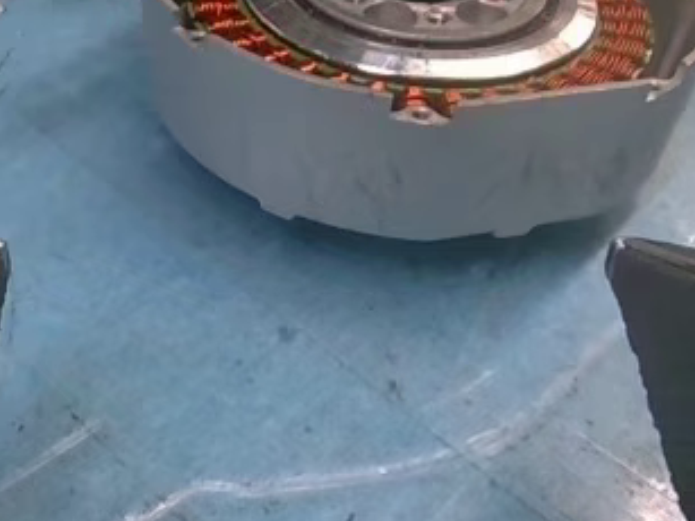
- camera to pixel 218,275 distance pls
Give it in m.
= 0.138
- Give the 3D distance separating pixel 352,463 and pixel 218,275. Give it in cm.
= 3.7
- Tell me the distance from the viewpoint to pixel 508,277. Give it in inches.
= 5.7
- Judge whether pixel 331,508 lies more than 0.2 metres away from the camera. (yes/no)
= No.
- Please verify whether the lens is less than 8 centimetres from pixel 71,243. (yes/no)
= No.
